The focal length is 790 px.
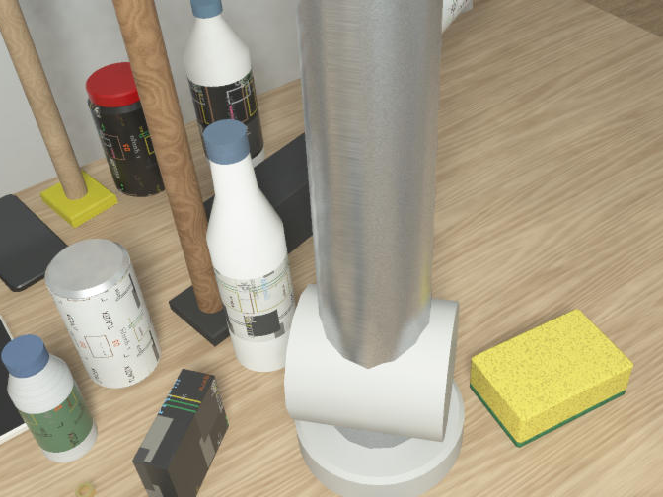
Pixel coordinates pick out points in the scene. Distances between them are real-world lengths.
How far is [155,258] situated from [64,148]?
14.8cm

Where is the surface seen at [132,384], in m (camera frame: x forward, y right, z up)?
(0.676, -0.170, -0.116)

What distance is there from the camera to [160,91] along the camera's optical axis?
0.557 meters

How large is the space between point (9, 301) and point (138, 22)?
36.9 cm

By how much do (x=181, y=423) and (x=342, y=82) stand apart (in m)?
0.292

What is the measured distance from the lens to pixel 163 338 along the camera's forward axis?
2.356 ft

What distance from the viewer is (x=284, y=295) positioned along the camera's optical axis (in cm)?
63.5

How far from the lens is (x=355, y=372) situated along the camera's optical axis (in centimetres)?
52.2

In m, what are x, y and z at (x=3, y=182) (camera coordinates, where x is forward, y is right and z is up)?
(1.056, -0.439, 0.088)

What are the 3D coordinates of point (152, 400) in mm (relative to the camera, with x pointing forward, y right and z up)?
(669, -152, -129)

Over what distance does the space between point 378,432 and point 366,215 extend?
0.596 ft

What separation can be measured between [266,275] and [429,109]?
0.230 meters

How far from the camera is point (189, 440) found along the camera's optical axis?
0.572 meters

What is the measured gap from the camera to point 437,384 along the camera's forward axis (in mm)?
511

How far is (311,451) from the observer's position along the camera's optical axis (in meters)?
0.584

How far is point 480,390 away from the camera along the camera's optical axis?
0.633 m

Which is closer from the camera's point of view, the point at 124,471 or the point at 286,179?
the point at 124,471

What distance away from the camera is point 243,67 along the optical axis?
809mm

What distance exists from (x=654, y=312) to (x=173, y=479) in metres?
0.437
